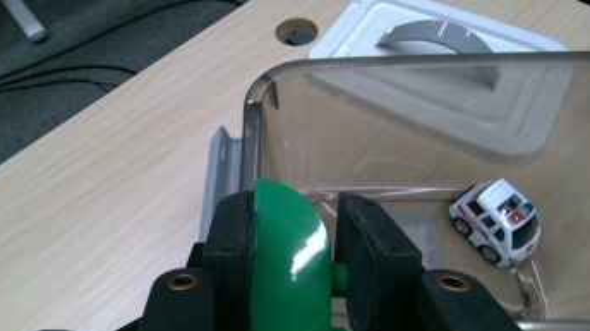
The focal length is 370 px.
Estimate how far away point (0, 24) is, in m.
1.499
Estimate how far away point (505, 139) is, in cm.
30.3
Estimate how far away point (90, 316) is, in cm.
29.7
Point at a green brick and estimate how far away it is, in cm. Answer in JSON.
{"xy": [288, 283], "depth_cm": 9.0}
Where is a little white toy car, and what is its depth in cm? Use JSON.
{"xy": [498, 222], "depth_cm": 26.7}
